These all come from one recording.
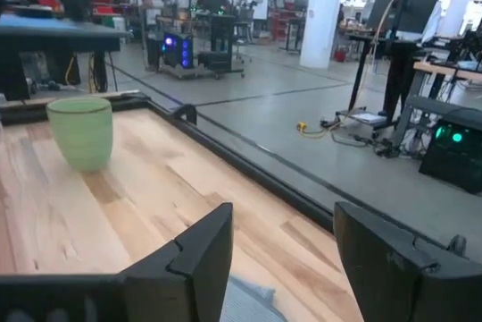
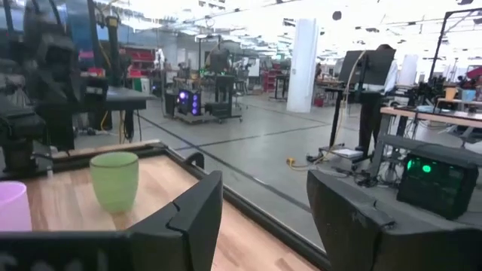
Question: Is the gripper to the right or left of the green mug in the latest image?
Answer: Right

